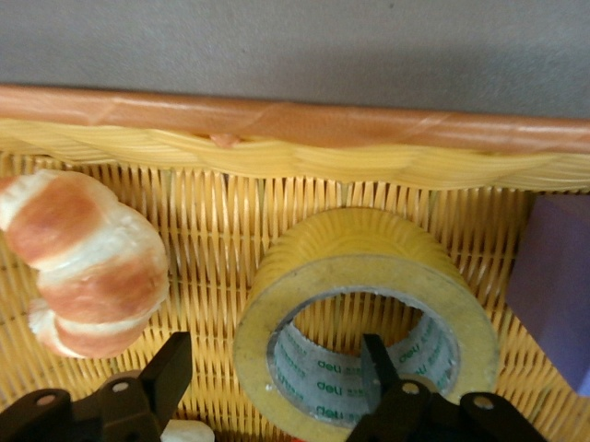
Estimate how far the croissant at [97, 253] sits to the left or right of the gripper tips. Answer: Left: 0.073m
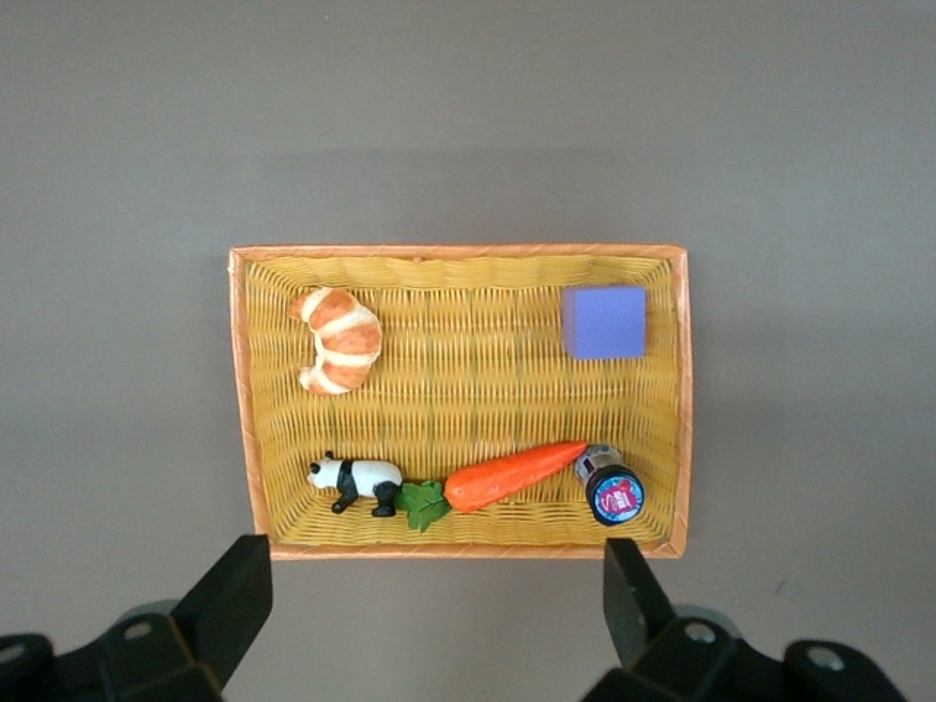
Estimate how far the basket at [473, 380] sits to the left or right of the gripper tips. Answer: Right: 0.010m
